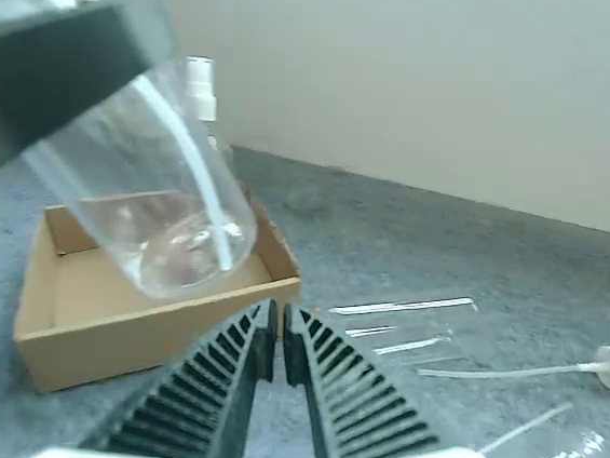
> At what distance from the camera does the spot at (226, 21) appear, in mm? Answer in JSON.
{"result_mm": 518}
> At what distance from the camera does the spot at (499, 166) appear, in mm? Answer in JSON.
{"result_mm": 441}
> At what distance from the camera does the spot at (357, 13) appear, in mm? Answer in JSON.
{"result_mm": 442}
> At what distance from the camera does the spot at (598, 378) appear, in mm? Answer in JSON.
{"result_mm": 278}
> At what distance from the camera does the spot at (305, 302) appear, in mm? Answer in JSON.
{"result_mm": 335}
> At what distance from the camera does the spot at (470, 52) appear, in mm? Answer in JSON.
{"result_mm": 410}
